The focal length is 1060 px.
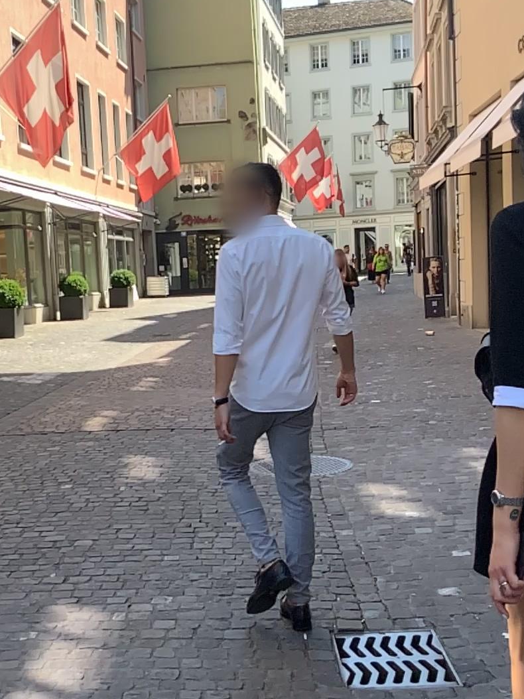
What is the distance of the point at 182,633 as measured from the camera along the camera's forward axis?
395 cm

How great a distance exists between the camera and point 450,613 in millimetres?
4203

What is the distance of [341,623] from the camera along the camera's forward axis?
409 cm

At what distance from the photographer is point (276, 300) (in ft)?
12.6

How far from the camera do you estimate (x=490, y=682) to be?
3.55 metres

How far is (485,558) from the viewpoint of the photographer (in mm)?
2137

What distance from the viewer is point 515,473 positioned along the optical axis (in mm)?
1966

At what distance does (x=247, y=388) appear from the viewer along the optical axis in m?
3.84
